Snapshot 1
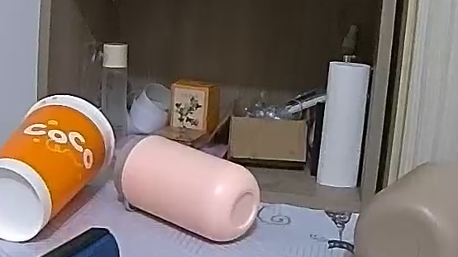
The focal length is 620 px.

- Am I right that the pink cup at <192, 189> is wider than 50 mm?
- yes
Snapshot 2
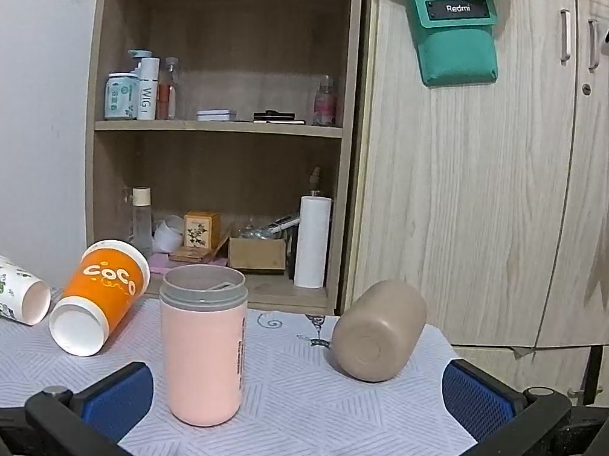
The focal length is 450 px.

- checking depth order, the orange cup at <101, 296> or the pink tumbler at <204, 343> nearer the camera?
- the pink tumbler
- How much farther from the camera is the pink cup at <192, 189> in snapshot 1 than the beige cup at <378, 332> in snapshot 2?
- 60 mm
